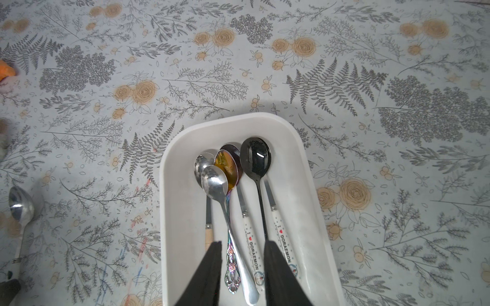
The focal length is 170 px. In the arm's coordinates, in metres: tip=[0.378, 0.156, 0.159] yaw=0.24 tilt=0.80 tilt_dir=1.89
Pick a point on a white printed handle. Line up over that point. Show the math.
White printed handle: pixel (286, 246)
Spot straight below the gripper: (252, 231)
Gap right in the image: about 0.042 m
Gap up in the image: about -0.015 m
Image right, in the arm's axes = (cos(yaw), sin(yaw)) = (cos(0.24), sin(0.24)) = (0.971, 0.238)
Image up, in the arm's axes = (-sin(yaw), cos(yaw)) = (-0.238, 0.971)
Move = gap right * image right + gap up * image up = 0.042 * (0.971, 0.238) + (-0.015) * (-0.238, 0.971) = (0.044, -0.005) m
Goal = tip + move = (0.378, 0.156) + (0.044, -0.005) = (0.422, 0.151) m
Distance to move = sqrt(0.044^2 + (-0.005)^2) = 0.044 m
Lined up before the move (within 0.02 m)? 0.044 >= 0.02, so no
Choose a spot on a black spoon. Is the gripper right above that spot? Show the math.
Black spoon: pixel (254, 150)
Spot straight below the gripper: (252, 231)
Gap right in the image: about 0.004 m
Gap up in the image: about 0.097 m
Image right, in the arm's axes = (cos(yaw), sin(yaw)) = (cos(0.24), sin(0.24)) = (0.971, 0.238)
Image up, in the arm's axes = (-sin(yaw), cos(yaw)) = (-0.238, 0.971)
Move = gap right * image right + gap up * image up = 0.004 * (0.971, 0.238) + 0.097 * (-0.238, 0.971) = (-0.019, 0.095) m
Goal = tip + move = (0.378, 0.156) + (-0.019, 0.095) = (0.359, 0.251) m
Distance to move = sqrt((-0.019)^2 + 0.095^2) = 0.097 m
Lined up (within 0.02 m)? 0.097 >= 0.02, so no
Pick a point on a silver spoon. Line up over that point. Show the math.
Silver spoon: pixel (213, 180)
Spot straight below the gripper: (252, 231)
Gap right in the image: about -0.051 m
Gap up in the image: about 0.061 m
Image right, in the arm's axes = (cos(yaw), sin(yaw)) = (cos(0.24), sin(0.24)) = (0.971, 0.238)
Image up, in the arm's axes = (-sin(yaw), cos(yaw)) = (-0.238, 0.971)
Move = gap right * image right + gap up * image up = -0.051 * (0.971, 0.238) + 0.061 * (-0.238, 0.971) = (-0.064, 0.047) m
Goal = tip + move = (0.378, 0.156) + (-0.064, 0.047) = (0.314, 0.203) m
Distance to move = sqrt((-0.064)^2 + 0.047^2) = 0.079 m
Lined up before the move (within 0.02 m)? 0.079 >= 0.02, so no
